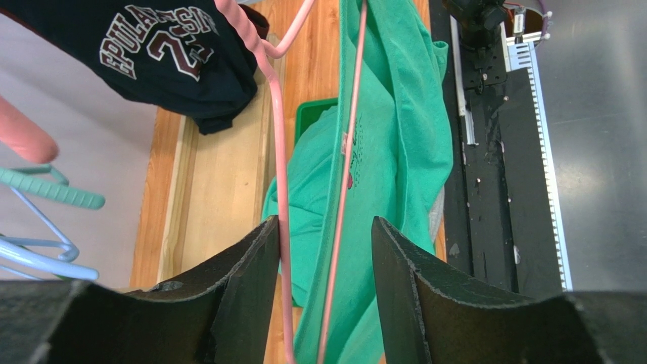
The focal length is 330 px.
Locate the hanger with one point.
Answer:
(275, 114)

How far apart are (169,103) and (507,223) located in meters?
0.636

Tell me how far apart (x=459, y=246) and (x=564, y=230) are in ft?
0.490

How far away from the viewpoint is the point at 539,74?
54.6 centimetres

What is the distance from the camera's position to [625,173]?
1.547 ft

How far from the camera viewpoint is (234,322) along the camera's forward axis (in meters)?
0.076

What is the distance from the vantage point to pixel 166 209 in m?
0.778

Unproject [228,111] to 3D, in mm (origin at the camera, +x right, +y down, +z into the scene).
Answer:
(-208, -153, 683)

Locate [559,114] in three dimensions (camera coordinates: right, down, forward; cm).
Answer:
(37.1, -11.4, 52.0)

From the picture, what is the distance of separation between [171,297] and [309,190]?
41.7cm

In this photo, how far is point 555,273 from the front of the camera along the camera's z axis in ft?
1.550

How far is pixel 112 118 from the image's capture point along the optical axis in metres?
0.756

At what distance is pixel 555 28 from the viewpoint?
0.555 meters

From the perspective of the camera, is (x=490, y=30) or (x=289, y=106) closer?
(x=490, y=30)

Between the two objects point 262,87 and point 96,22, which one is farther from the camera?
point 262,87

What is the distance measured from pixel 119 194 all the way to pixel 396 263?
834mm

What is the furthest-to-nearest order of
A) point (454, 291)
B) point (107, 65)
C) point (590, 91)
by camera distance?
point (107, 65) > point (590, 91) > point (454, 291)

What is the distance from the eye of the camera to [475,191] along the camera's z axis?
1.778 ft
